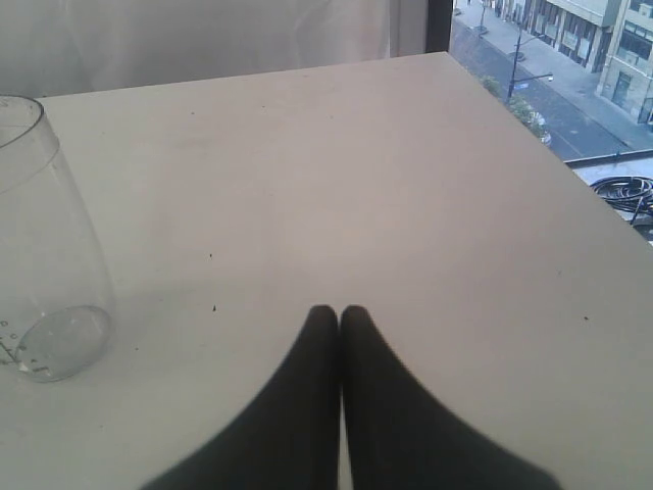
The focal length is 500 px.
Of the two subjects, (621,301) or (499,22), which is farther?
(499,22)

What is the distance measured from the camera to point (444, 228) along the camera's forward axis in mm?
416

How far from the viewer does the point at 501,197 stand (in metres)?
0.446

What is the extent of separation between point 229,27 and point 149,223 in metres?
0.468

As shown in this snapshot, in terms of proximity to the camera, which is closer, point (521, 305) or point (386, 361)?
point (386, 361)

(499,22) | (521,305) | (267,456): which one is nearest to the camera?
(267,456)

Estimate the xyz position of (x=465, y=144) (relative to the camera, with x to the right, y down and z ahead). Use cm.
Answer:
(14.7, -8.4, 52.8)

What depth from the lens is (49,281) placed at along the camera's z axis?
288 mm

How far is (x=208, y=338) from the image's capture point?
0.338 m

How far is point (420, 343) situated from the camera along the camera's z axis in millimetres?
322

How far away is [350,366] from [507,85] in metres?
2.319

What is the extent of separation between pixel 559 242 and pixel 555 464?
0.185 meters

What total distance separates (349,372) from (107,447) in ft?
0.814

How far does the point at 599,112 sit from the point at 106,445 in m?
2.301

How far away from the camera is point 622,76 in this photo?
7.001 ft

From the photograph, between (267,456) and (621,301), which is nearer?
(267,456)

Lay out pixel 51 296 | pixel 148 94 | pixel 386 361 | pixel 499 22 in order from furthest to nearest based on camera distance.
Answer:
1. pixel 499 22
2. pixel 148 94
3. pixel 51 296
4. pixel 386 361

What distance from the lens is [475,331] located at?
32.7 centimetres

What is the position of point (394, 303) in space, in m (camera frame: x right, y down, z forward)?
(0.048, 0.055, 0.351)

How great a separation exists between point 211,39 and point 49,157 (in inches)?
23.31

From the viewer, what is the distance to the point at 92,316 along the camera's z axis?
31.9 centimetres

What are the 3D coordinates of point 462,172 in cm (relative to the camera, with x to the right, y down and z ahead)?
(13.2, -5.1, 48.4)

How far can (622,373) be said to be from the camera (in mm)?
296
